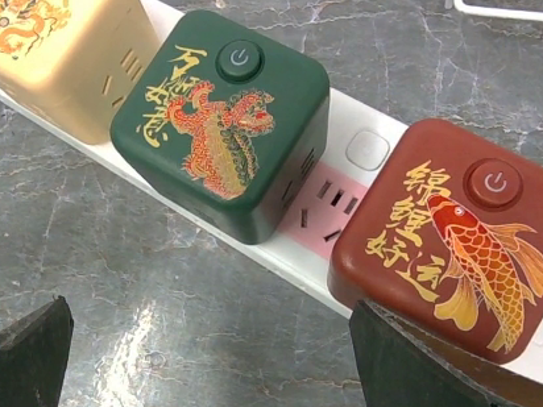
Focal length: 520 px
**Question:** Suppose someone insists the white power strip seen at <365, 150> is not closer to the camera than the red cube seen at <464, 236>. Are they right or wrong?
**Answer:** right

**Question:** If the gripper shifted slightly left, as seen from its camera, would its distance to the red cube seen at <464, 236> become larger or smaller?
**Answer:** larger

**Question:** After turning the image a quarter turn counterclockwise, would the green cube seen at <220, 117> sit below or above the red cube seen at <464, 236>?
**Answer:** below

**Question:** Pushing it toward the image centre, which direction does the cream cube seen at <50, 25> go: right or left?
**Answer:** right

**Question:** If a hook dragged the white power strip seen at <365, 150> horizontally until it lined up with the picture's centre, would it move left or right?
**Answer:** left

